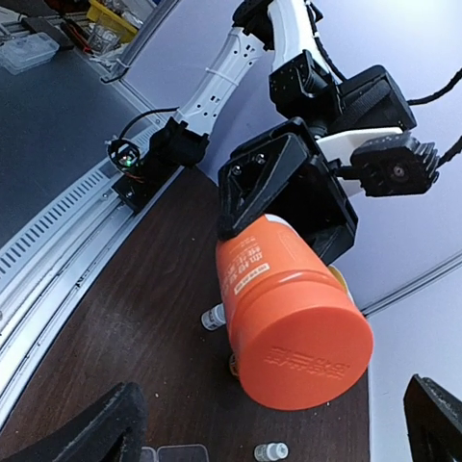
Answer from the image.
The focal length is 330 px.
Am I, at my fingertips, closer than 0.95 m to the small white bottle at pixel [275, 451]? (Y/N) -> Y
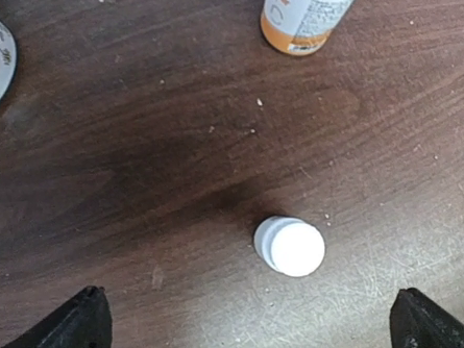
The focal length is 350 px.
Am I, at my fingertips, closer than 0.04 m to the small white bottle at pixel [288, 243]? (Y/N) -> N
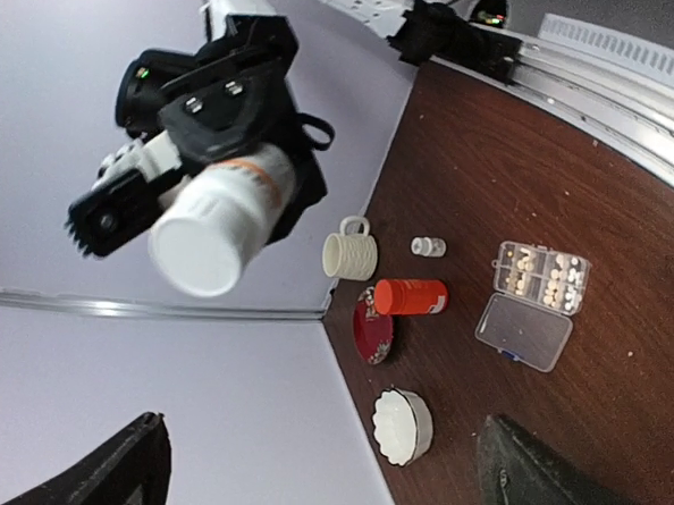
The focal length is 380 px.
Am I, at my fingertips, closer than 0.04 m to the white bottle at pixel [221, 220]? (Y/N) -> N
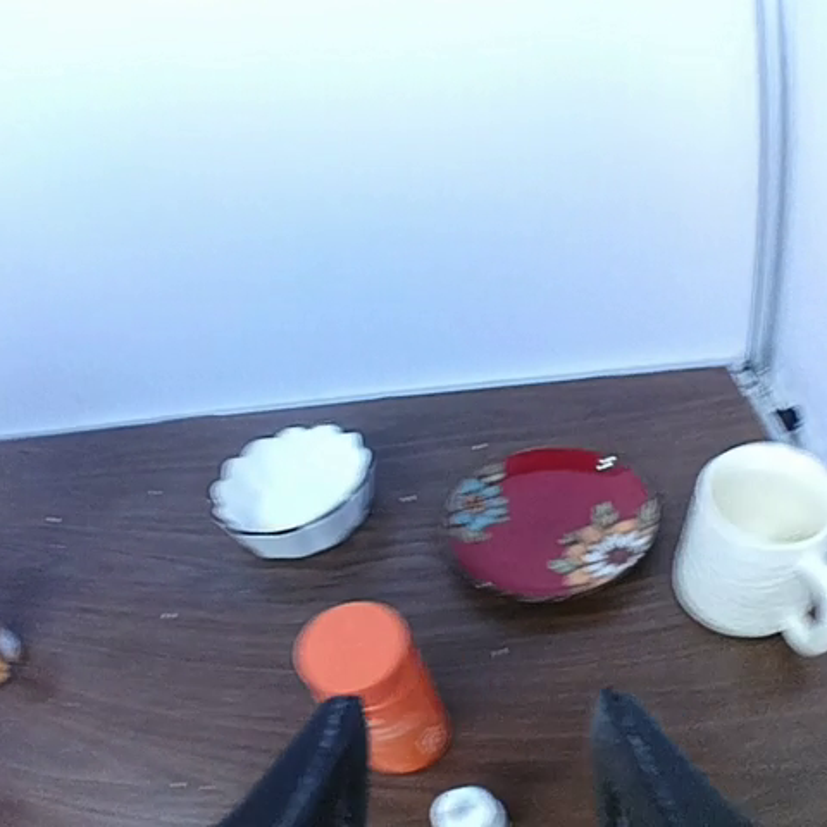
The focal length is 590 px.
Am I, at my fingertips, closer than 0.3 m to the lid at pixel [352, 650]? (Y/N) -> Y
